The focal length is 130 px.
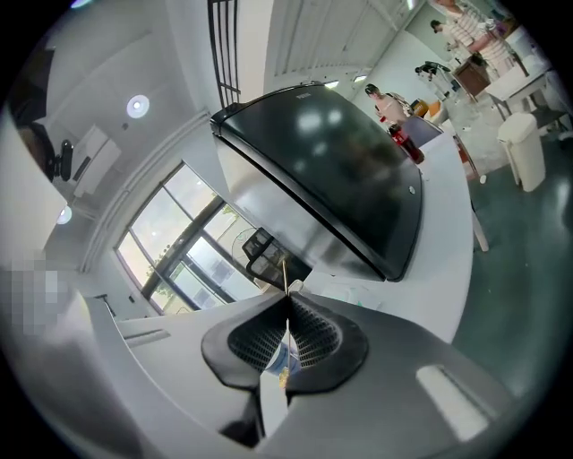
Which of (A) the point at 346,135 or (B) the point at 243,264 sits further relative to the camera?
(B) the point at 243,264

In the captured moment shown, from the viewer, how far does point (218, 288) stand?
2.866m

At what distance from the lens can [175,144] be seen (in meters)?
2.723

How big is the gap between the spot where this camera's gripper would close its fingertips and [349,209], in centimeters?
16.3

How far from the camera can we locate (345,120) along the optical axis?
0.842ft

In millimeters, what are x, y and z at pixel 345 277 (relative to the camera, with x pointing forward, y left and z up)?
(369, -170, -152)

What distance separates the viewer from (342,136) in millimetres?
237

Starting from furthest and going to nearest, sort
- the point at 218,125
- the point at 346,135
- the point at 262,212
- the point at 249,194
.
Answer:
1. the point at 262,212
2. the point at 249,194
3. the point at 346,135
4. the point at 218,125

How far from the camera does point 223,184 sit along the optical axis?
305.0 cm

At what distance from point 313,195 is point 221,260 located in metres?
3.361

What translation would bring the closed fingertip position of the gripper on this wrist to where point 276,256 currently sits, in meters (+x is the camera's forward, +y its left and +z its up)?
(1.043, 0.094, -0.212)

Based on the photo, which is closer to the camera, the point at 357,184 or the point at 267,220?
the point at 357,184

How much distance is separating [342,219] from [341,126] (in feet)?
0.708

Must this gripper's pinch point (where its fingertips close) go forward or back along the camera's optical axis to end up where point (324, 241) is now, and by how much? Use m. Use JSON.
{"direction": "forward", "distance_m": 0.166}

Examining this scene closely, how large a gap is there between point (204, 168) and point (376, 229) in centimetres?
395.2

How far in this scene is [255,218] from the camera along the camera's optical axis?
49.5 centimetres

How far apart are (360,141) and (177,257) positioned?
3.942 meters

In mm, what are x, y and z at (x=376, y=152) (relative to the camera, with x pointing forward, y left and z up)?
(254, -203, 168)

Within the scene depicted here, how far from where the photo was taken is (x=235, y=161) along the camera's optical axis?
250 mm

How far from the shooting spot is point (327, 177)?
0.671 feet

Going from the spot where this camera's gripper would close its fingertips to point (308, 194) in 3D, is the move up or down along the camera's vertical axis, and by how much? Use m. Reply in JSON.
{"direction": "up", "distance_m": 0.100}

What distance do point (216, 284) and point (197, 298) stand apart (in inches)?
24.27

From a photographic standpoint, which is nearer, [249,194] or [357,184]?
[357,184]

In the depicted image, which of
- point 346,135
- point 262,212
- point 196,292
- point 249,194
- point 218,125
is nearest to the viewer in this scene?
point 218,125

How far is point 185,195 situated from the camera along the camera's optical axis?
304.8 centimetres

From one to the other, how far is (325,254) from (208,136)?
4533 mm

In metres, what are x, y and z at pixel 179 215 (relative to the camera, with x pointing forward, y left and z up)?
(2.937, 2.799, 0.277)
